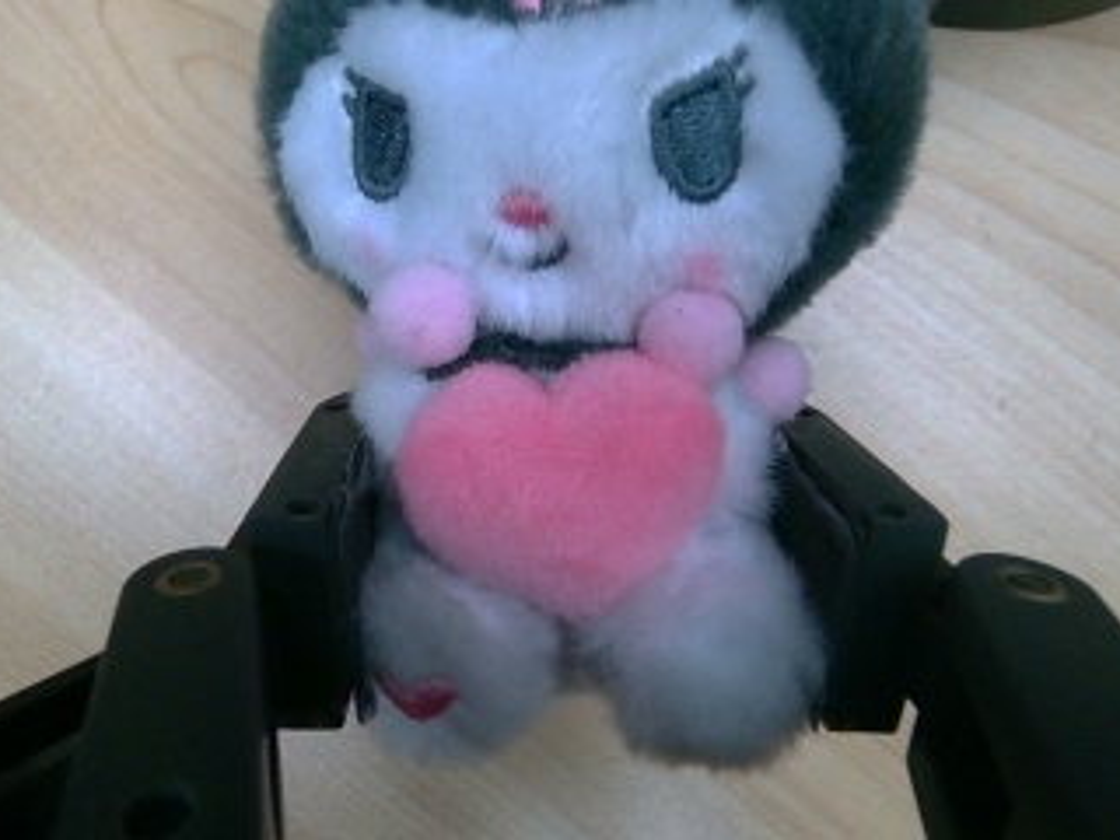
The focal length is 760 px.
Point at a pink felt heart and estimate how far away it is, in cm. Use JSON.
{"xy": [558, 474], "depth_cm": 5.9}
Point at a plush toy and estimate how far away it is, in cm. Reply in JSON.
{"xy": [586, 176], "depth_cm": 5.7}
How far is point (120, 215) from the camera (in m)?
0.156
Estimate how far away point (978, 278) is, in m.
0.156
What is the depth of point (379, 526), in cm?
8.2
